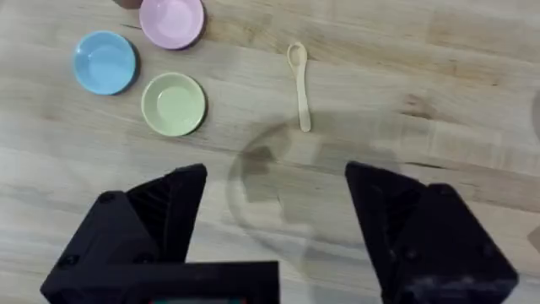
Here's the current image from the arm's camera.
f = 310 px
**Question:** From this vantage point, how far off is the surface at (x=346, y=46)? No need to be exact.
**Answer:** ~384 millimetres

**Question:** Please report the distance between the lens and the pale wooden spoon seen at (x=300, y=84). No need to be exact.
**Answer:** ~383 millimetres

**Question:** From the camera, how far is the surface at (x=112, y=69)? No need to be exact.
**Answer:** ~388 millimetres

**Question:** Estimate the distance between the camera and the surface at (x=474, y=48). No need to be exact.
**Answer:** ~380 millimetres

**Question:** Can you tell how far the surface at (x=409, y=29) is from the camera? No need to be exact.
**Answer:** ~381 millimetres

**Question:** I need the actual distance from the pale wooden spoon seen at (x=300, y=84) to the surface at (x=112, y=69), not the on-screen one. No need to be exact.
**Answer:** ~237 millimetres

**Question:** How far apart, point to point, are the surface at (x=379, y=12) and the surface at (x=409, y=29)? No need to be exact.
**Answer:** ~43 millimetres

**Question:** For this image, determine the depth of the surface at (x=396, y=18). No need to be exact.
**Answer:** ~381 millimetres

